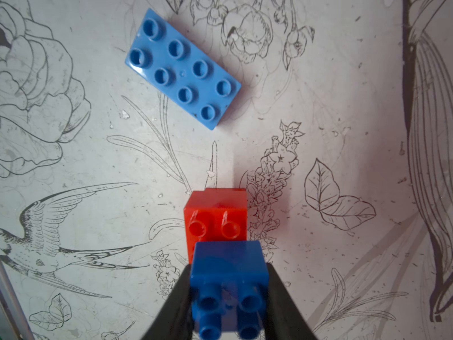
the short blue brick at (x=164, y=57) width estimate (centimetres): 3.1
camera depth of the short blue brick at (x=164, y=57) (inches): 4.3
